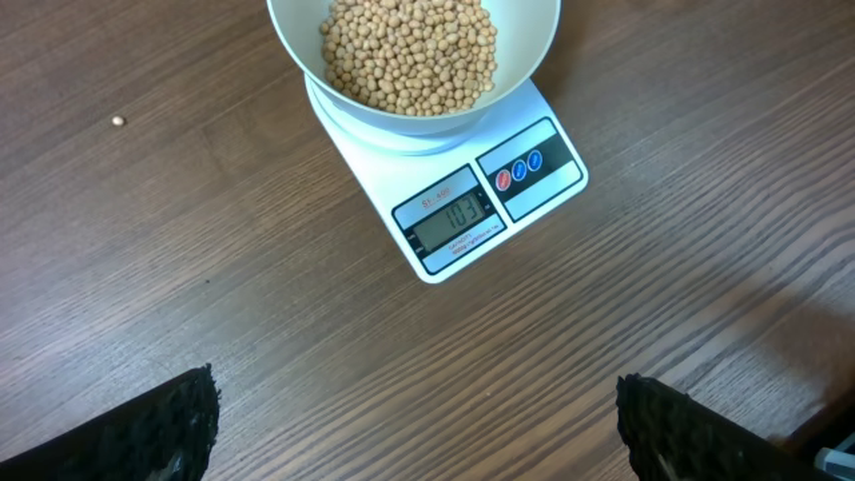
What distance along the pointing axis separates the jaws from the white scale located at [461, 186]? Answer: 0.23 meters
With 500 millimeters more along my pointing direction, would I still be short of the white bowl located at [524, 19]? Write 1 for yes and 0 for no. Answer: 0
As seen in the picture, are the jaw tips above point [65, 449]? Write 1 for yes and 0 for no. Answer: 1
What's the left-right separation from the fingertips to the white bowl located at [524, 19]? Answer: right 0.06 meters
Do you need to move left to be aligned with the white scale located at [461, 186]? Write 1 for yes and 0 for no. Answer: 0
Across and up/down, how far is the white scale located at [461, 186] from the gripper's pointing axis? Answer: right 0.02 meters, then down 0.03 meters
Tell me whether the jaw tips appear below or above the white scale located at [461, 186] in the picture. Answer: below
